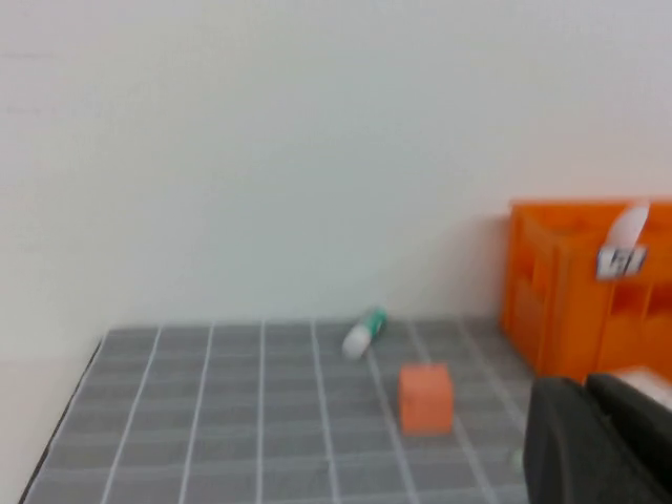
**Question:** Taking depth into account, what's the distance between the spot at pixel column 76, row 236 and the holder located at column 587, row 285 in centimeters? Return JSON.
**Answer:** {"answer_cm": 39.1}

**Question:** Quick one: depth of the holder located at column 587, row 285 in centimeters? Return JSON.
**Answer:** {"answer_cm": 43.9}

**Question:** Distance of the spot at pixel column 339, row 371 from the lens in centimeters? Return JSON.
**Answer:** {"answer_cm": 49.4}

